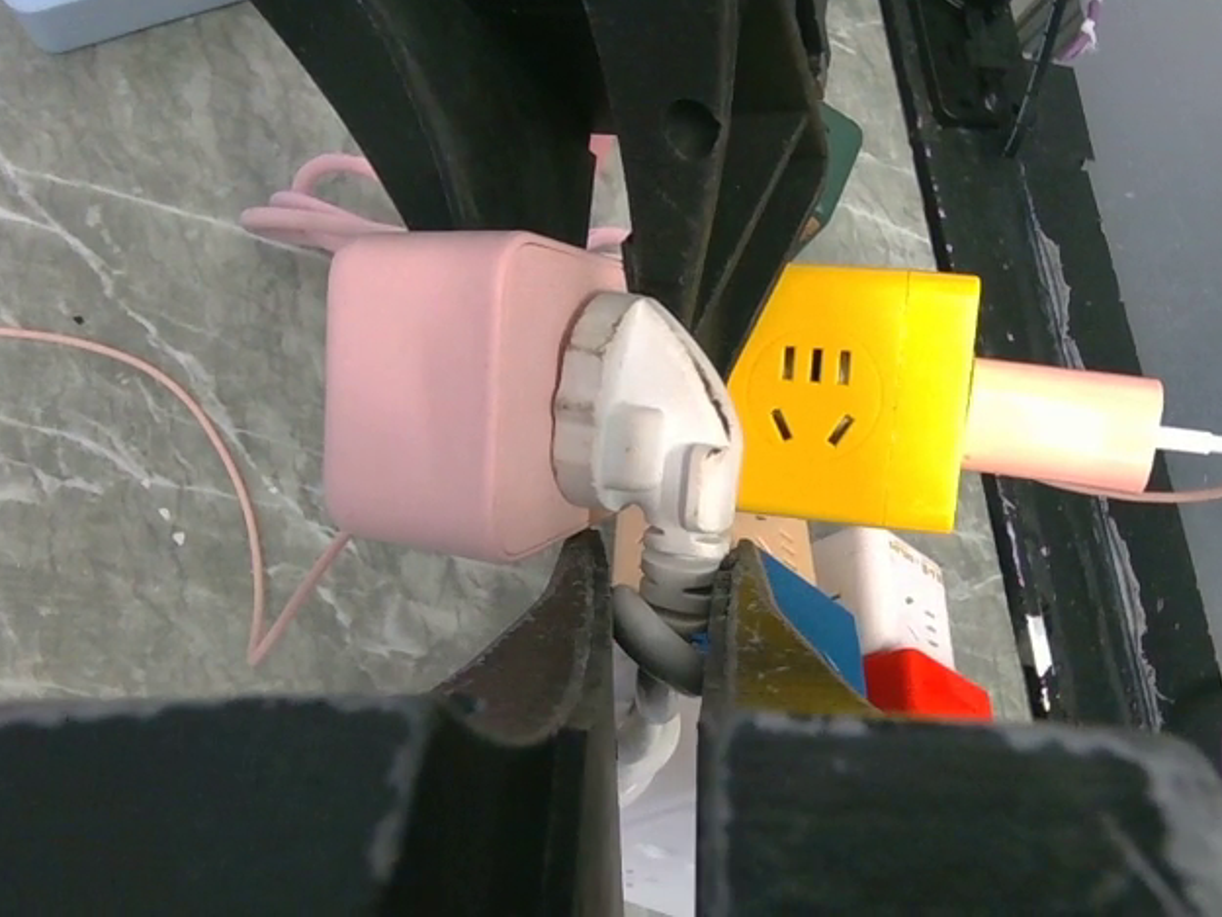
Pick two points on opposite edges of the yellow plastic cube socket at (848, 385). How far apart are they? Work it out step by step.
Physical size ≈ 5.7 cm
Opposite edges: (836, 521), (859, 268)
Apparent size = sqrt((859 - 836)^2 + (521 - 268)^2) = 254 px
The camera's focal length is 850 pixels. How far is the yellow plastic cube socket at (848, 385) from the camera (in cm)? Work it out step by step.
Distance from the camera = focal length * physical size / apparent size = 850 * 5.7 / 254 = 19.1 cm
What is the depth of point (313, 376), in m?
0.34
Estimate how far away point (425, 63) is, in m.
0.13
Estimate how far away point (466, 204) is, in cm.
14.2
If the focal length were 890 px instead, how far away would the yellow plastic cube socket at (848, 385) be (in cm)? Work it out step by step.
Distance from the camera = focal length * physical size / apparent size = 890 * 5.7 / 254 = 20.0 cm
